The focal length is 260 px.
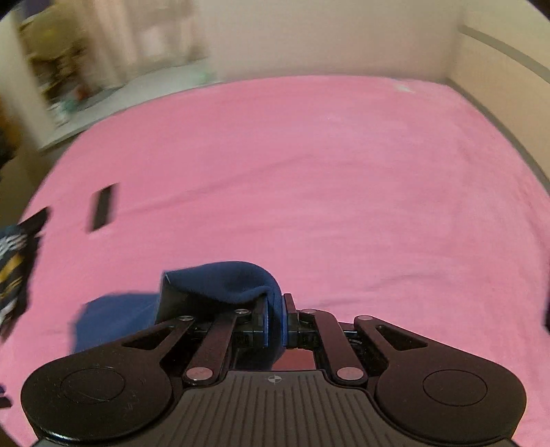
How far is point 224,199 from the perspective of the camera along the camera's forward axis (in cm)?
45.5

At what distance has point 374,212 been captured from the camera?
40.4 centimetres

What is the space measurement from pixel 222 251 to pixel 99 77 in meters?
2.01

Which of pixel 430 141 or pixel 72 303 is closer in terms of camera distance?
pixel 72 303

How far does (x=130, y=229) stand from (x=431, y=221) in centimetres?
54.7

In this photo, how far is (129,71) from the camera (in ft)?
4.52

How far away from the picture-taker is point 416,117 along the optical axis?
570 mm

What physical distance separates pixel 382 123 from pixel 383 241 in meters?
0.35

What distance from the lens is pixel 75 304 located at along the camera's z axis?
35.8 centimetres

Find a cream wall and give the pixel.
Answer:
(327, 37)

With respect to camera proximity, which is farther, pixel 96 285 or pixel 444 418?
pixel 96 285

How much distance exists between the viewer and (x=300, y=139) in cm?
53.8

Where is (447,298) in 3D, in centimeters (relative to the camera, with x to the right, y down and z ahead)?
(25.1, 8.7, 30.6)

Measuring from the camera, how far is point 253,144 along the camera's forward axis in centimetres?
54.3

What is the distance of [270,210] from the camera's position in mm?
429

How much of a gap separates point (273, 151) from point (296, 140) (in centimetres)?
6.4

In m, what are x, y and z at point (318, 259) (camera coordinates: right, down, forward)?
(0.063, 0.030, 0.369)
